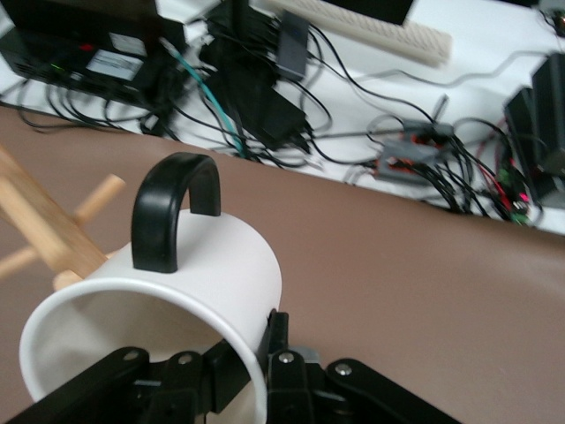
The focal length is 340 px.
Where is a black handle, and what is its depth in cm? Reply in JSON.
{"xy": [183, 171], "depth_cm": 13.0}
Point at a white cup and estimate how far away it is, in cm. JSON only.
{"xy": [222, 293], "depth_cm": 13.2}
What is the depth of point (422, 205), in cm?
56.6
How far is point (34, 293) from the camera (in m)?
0.43
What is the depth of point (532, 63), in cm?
80.1
